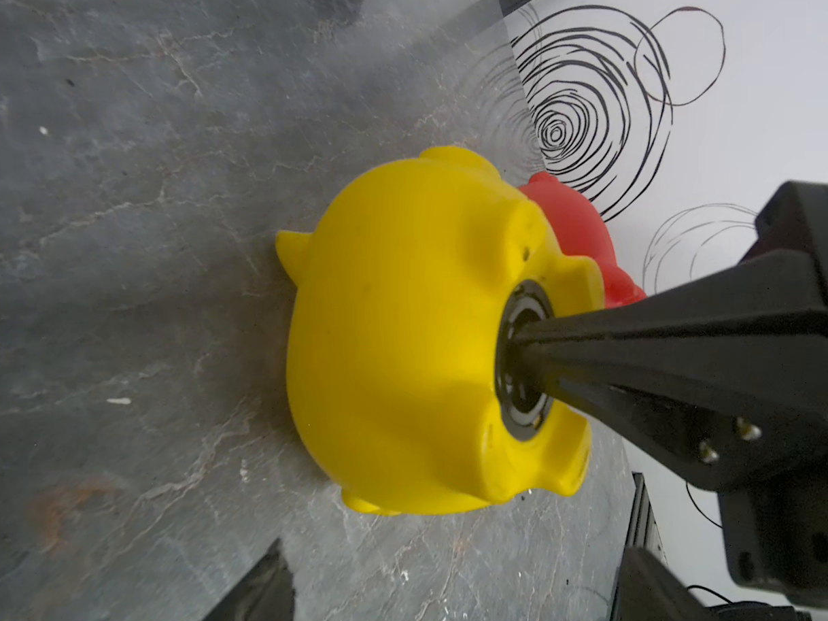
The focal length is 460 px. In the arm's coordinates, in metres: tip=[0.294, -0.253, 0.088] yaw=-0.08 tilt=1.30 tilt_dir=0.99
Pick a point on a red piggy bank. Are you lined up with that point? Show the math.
Red piggy bank: pixel (572, 221)
Spot straight below the gripper: (205, 571)
Offset right in the image ≈ 0.127 m
Offset up in the image ≈ 0.176 m
Image right, in the arm's axes = (cos(yaw), sin(yaw)) = (cos(-0.08), sin(-0.08)) = (0.997, -0.080)
Image up, in the arm's axes = (-sin(yaw), cos(yaw)) = (0.080, 0.997)
Move = offset right * image right + offset up * image up = 0.127 * (0.997, -0.080) + 0.176 * (0.080, 0.997) = (0.141, 0.165) m
Goal = tip + move = (0.294, -0.253) + (0.141, 0.165) = (0.435, -0.088) m
Length of the move = sqrt(0.141^2 + 0.165^2) = 0.217 m
Lined up (within 0.02 m)? 0.217 >= 0.02, so no
